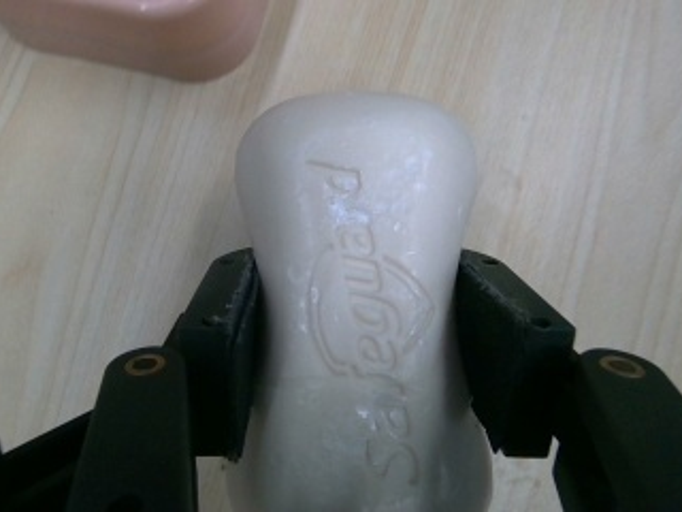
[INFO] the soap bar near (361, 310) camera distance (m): 0.075
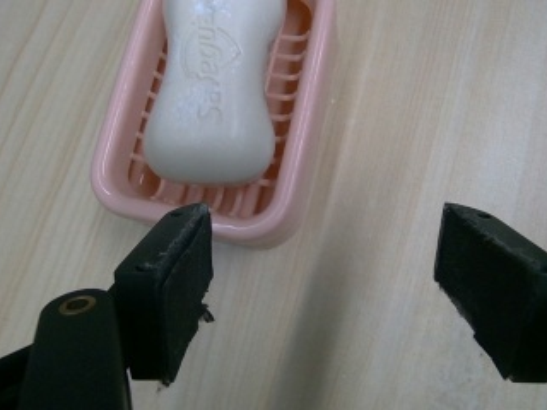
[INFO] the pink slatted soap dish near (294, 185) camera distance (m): 0.141
